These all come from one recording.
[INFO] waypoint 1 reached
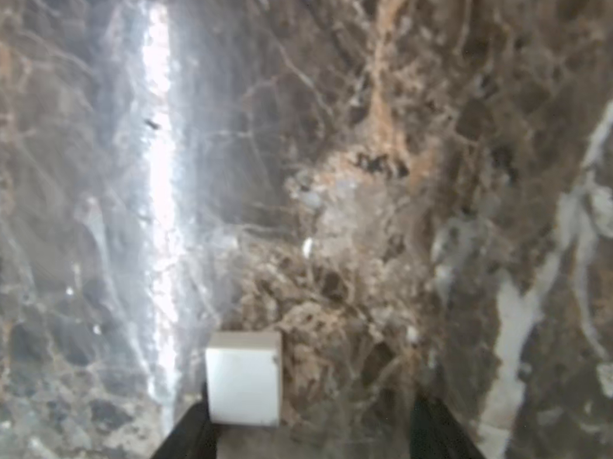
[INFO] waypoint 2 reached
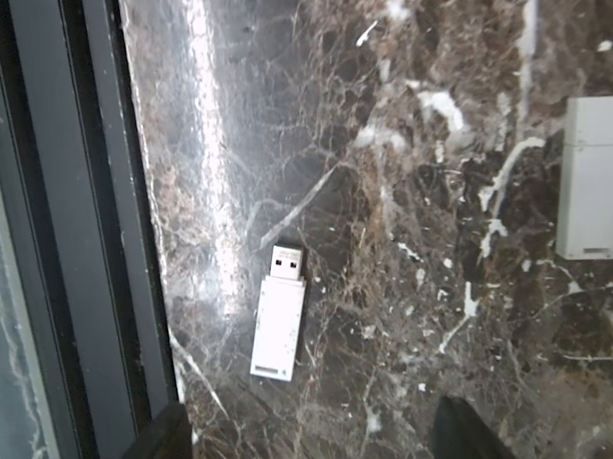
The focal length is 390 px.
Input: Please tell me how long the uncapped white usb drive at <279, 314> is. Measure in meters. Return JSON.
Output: {"result_m": 0.056}
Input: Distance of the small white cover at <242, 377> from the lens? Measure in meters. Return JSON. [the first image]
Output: {"result_m": 0.093}
